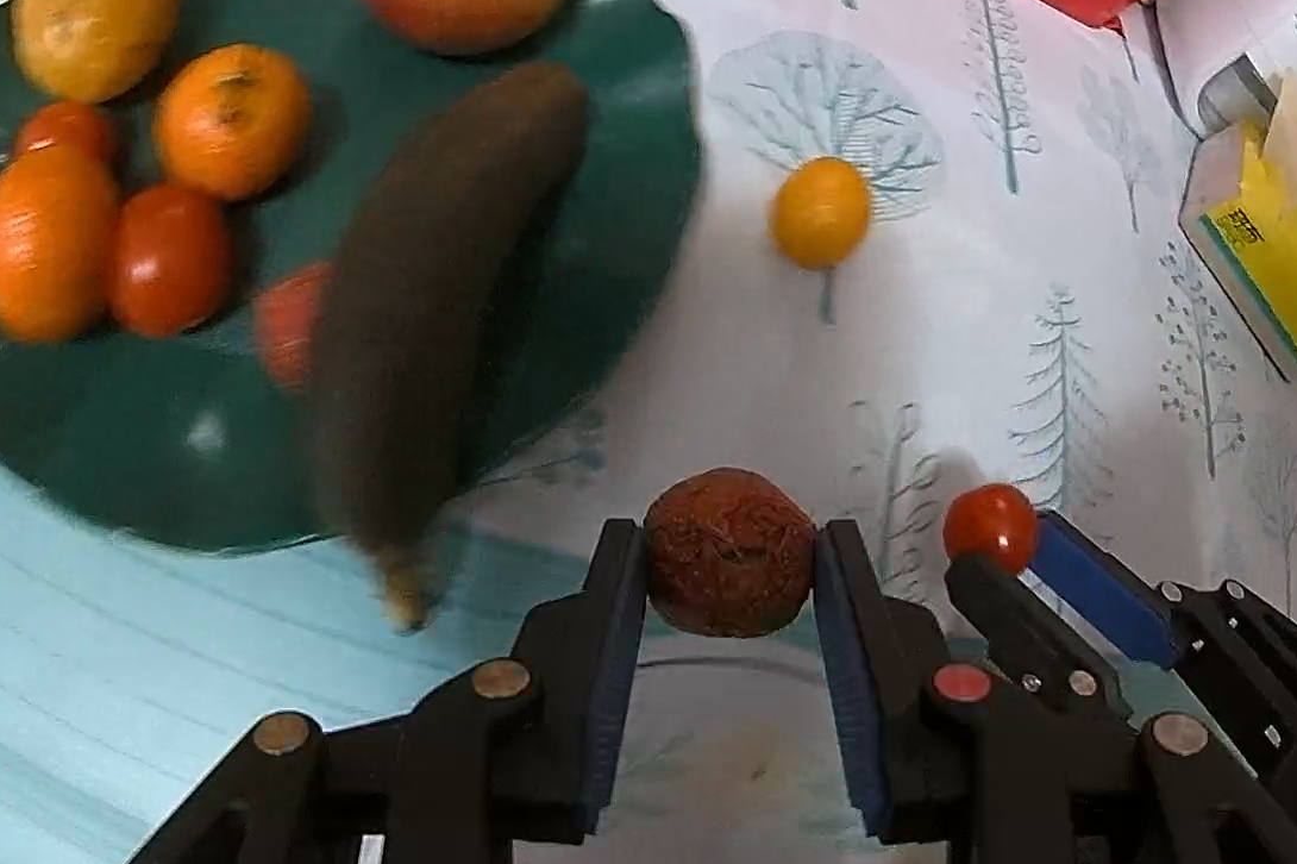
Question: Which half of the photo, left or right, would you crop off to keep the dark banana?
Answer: right

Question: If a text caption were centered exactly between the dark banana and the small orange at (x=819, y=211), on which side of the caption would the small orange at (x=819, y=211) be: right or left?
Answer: right

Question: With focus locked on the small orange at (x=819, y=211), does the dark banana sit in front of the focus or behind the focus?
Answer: in front of the focus

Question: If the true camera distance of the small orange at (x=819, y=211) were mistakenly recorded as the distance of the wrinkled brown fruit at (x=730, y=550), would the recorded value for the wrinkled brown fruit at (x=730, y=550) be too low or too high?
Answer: too high

